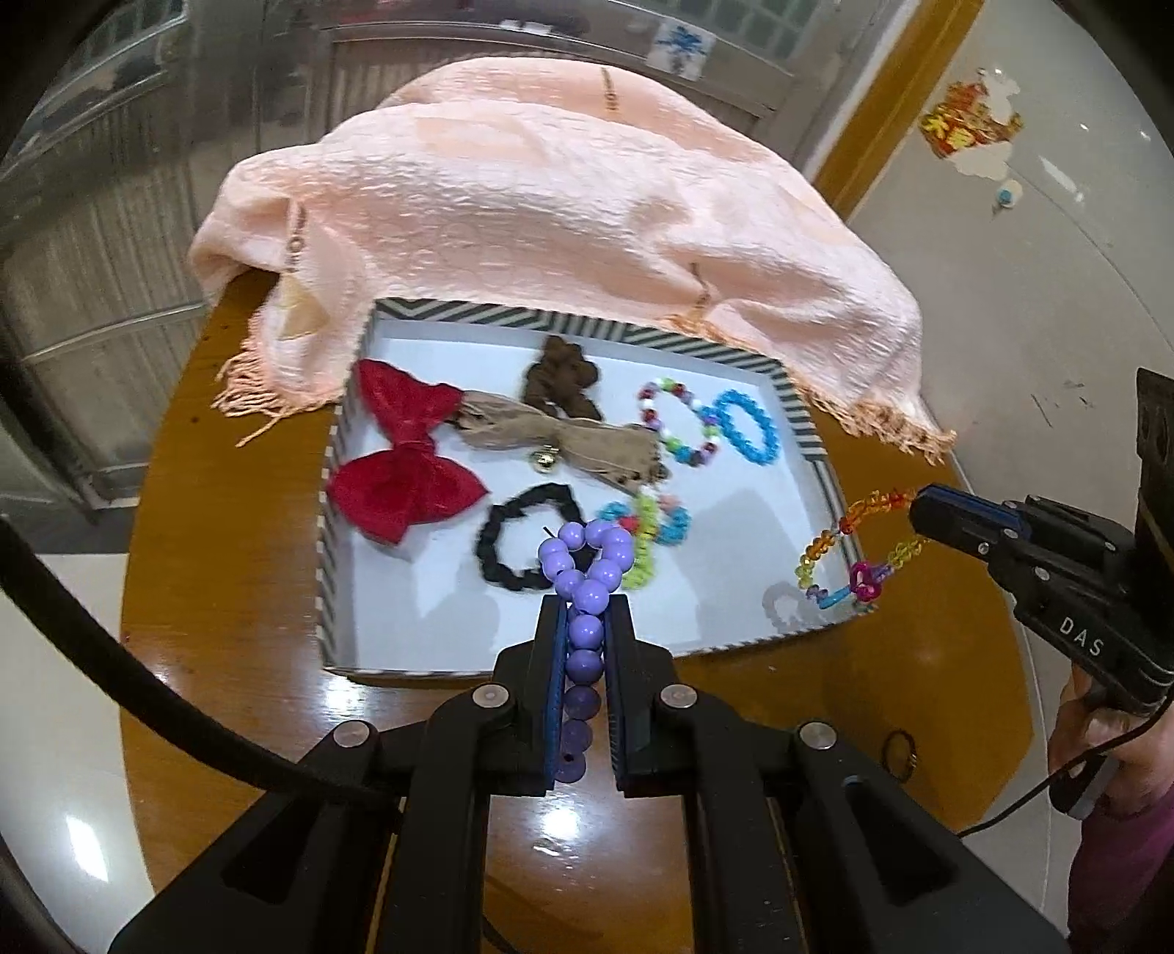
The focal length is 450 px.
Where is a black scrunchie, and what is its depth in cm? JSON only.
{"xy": [514, 547], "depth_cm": 24.2}
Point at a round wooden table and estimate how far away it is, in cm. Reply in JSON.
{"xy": [221, 588], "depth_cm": 18.0}
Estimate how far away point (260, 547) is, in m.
0.20
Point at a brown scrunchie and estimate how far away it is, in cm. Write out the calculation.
Pixel: (562, 375)
Edges: (524, 373), (598, 380)
Apparent size = sqrt((598 - 524)^2 + (380 - 373)^2) = 74 px
Physical size: about 4.9 cm
Depth = focal length * physical size / apparent size = 450 * 4.9 / 74 = 29.8 cm
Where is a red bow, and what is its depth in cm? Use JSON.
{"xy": [404, 459], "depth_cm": 22.0}
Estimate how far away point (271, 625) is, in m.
0.18
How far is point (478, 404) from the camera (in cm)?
24.3
